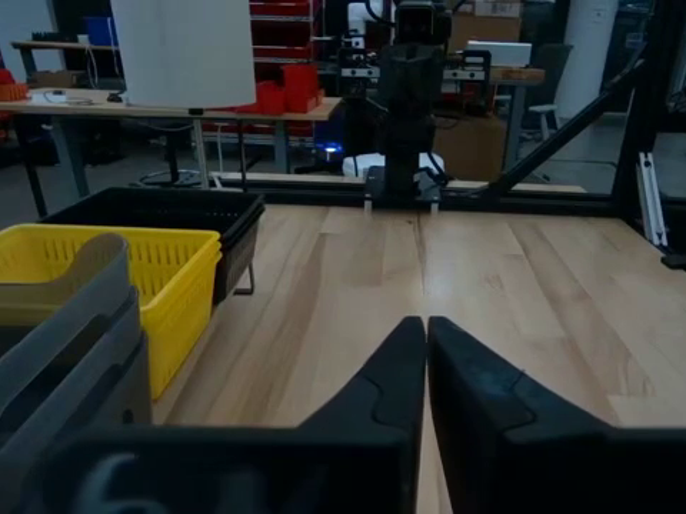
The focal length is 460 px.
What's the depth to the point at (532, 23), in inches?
153.0 in
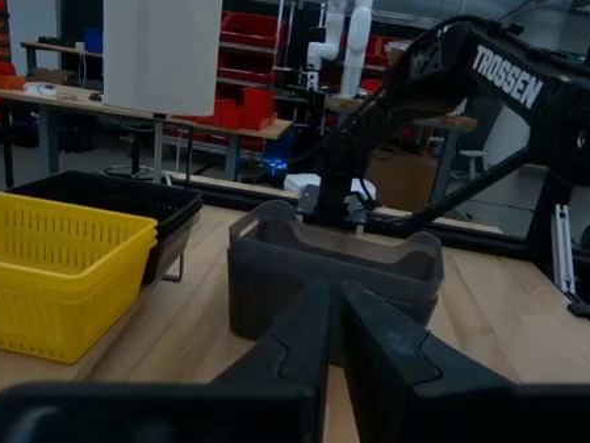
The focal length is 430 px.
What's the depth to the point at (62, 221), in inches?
14.1 in
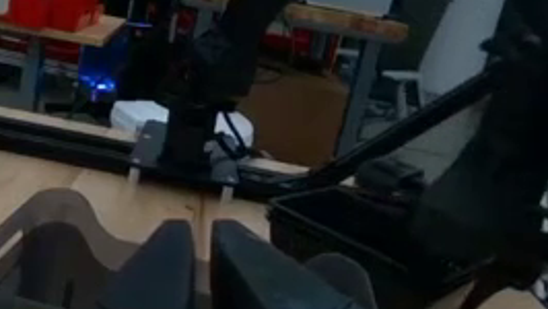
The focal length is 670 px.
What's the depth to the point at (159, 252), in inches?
3.5 in
